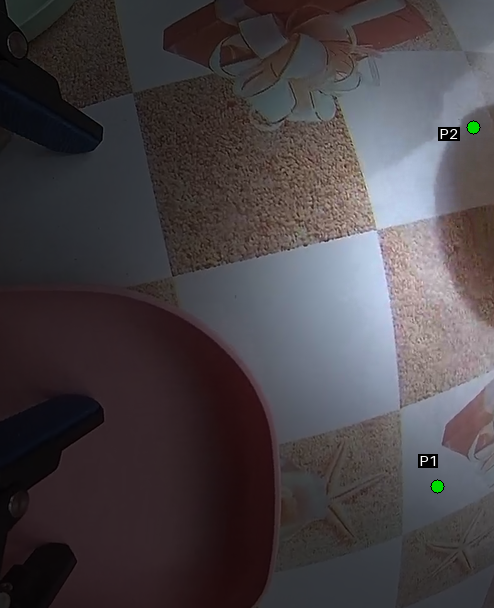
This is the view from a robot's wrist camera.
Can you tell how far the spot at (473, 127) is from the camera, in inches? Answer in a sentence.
The camera is separated from the spot at (473, 127) by 4.8 inches.
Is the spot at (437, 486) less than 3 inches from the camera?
Nope
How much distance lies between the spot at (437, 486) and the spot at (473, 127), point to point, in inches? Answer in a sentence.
The actual distance between the spot at (437, 486) and the spot at (473, 127) is close to 5.8 inches.
